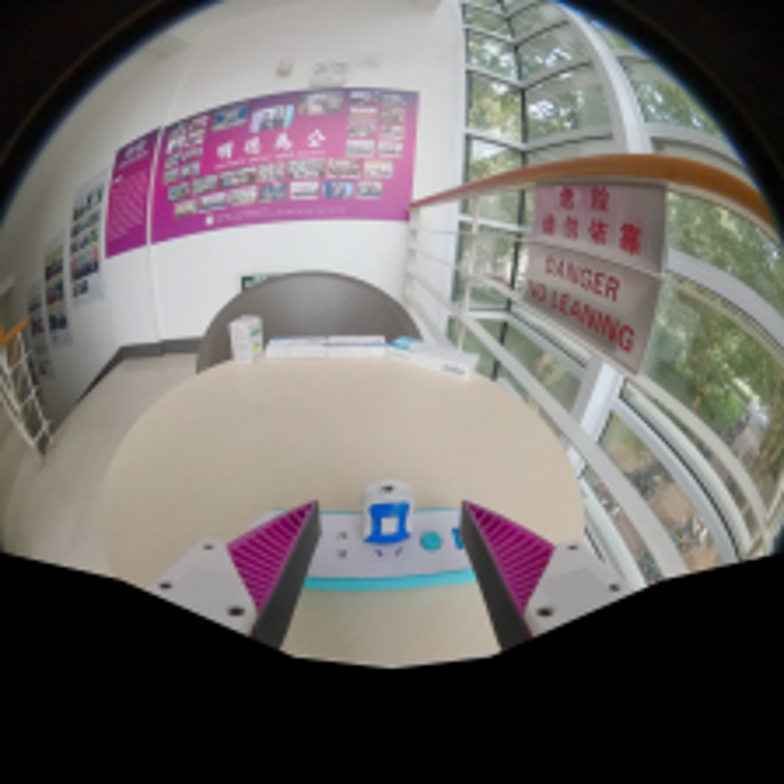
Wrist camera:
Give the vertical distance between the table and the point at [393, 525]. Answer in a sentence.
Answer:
Relative to the table, the height of the point at [393, 525] is 5 cm.
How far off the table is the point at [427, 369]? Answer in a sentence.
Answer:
The point at [427, 369] is 0 cm above the table.
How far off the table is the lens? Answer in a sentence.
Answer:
The lens's height over the table is 22 cm.
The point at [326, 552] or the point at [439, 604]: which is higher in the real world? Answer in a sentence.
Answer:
The one that's higher is the point at [326, 552].
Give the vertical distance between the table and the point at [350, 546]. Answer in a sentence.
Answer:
The point at [350, 546] is 3 cm above the table.
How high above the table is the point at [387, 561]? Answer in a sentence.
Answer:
The point at [387, 561] is 3 cm above the table.
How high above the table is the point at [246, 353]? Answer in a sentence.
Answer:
Measured up from the table, the point at [246, 353] is at 2 cm.
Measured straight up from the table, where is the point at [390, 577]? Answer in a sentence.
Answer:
Relative to the table, the height of the point at [390, 577] is 3 cm.
